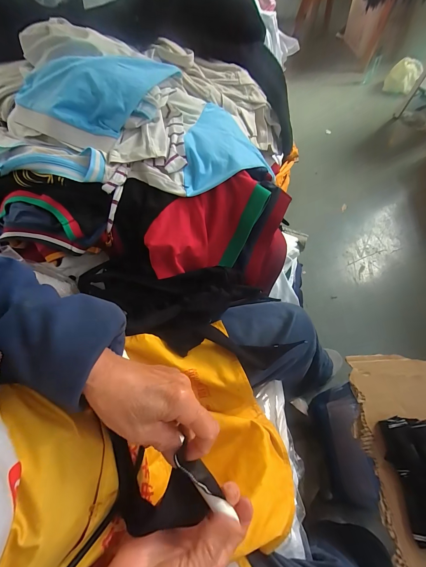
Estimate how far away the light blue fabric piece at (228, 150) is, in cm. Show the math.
Edges: (208, 103), (208, 191)
Actual size ≈ 15.2 cm
Apparent size = 191 - 103 = 88 px
Focal length ≈ 260 px
Depth = focal length · actual size / apparent size = 260 · 15.2 / 88 = 44.9 cm
